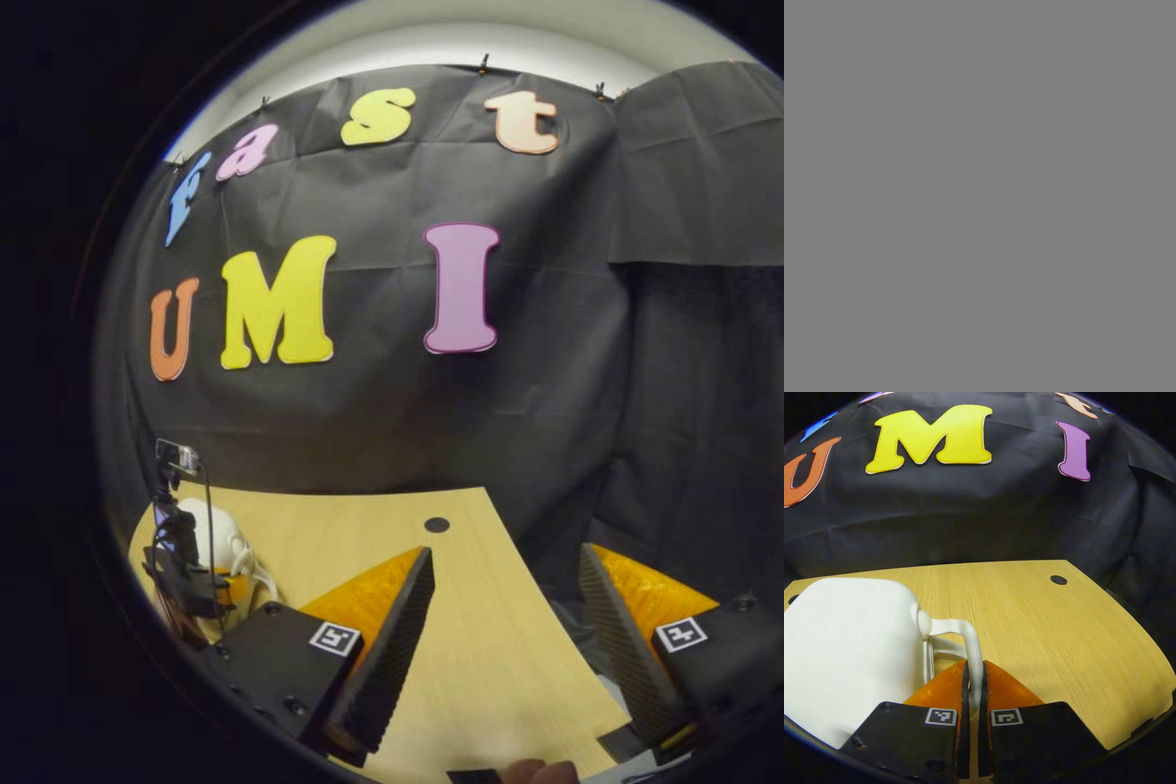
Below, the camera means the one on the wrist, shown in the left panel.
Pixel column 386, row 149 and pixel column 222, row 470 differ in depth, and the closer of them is pixel column 386, row 149.
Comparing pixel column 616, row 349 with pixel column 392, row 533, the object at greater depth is pixel column 616, row 349.
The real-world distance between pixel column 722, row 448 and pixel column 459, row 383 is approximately 25.7 in.
